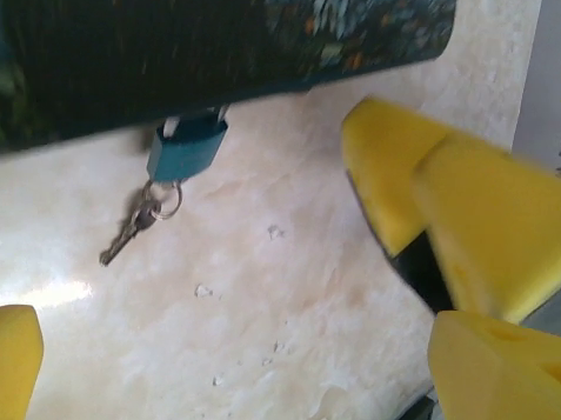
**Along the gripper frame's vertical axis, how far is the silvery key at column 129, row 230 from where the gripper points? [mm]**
Move 26 mm down.

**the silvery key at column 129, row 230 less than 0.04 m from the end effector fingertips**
No

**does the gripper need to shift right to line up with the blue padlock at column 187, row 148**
No

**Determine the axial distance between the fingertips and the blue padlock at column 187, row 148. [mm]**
Still 67 mm.

